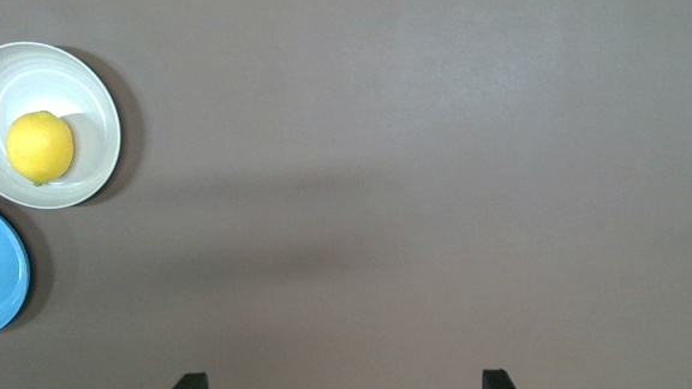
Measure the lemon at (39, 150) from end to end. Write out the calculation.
Actual span ≈ 8.7 cm
Opposite edges: (39, 111), (39, 184)
Apparent span = 184 - 111 = 73 px
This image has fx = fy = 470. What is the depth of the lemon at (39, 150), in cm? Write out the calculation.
Depth = focal length * actual span / apparent span = 470 * 8.7 / 73 = 56.0 cm
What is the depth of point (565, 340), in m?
0.623
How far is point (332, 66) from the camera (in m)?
0.559
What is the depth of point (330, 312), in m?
0.620
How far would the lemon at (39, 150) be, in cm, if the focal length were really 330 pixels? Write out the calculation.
Depth = focal length * actual span / apparent span = 330 * 8.7 / 73 = 39.3 cm
